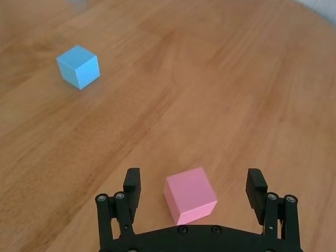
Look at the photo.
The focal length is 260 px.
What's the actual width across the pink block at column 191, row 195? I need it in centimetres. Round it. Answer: Around 4 centimetres across.
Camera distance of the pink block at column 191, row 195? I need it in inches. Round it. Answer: About 8 inches.
